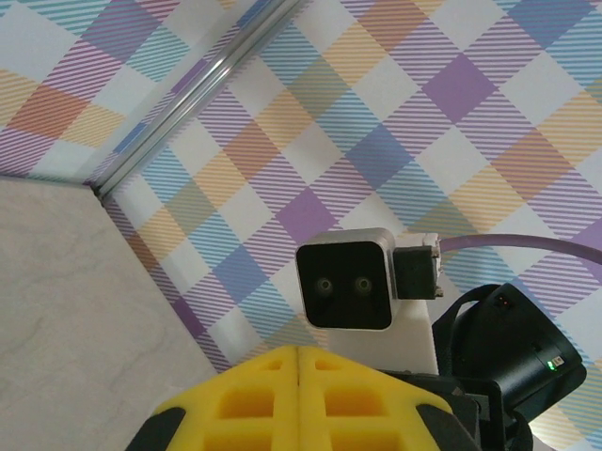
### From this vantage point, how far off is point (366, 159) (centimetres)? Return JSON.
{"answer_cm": 67.8}

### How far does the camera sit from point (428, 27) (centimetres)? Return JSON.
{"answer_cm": 64.5}

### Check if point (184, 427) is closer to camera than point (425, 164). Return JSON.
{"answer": true}

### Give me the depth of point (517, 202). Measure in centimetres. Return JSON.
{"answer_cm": 61.6}

